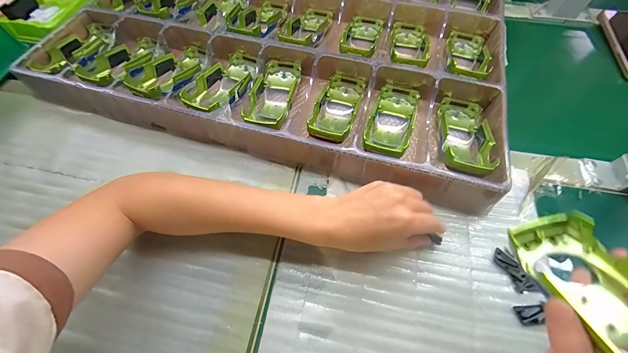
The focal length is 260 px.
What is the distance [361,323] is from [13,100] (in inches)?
23.09

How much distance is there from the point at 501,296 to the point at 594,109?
0.488 m

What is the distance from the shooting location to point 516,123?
24.13 inches

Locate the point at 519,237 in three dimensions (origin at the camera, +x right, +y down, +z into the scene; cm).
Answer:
(15.6, 4.7, 20.1)

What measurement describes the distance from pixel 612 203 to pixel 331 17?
0.469m

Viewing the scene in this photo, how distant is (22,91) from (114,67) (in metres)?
0.170

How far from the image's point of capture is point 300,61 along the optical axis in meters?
0.399

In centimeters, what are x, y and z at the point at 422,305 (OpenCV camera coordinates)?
(10.7, 12.7, 25.9)

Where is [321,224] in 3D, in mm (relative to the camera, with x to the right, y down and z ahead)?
(7, 45, 250)

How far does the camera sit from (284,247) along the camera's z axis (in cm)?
29.2

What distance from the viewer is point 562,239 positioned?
199 mm

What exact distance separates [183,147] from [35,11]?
437mm

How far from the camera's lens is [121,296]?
0.869ft

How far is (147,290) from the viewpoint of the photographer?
0.269 m

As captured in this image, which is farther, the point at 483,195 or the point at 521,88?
the point at 521,88

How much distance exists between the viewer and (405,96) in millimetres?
374

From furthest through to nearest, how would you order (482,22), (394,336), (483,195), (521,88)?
(521,88) → (482,22) → (483,195) → (394,336)

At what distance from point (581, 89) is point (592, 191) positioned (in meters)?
0.320

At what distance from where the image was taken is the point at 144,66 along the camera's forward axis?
37.7cm

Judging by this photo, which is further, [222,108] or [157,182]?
[222,108]

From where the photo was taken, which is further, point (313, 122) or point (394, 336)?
point (313, 122)

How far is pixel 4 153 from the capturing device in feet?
1.154

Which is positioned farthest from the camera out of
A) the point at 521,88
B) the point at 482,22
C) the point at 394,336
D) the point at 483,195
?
the point at 521,88
